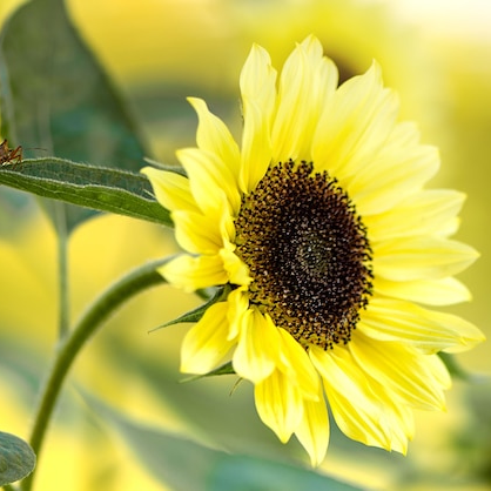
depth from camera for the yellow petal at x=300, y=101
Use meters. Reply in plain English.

Looking through the camera, the yellow petal at x=300, y=101 is about 0.381 m away.

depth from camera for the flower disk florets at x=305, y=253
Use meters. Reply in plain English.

Looking through the camera, the flower disk florets at x=305, y=253 is about 0.400 m away.

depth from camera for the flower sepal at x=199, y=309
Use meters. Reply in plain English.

Looking through the camera, the flower sepal at x=199, y=309 is about 0.363 m away.

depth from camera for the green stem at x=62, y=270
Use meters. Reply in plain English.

Looking through the camera, the green stem at x=62, y=270 is about 0.456 m away.

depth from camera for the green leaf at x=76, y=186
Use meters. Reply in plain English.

Looking through the camera, the green leaf at x=76, y=186 is about 0.346 m away.

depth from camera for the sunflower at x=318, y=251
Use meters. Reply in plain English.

Looking through the camera, the sunflower at x=318, y=251 is about 0.402 m away.

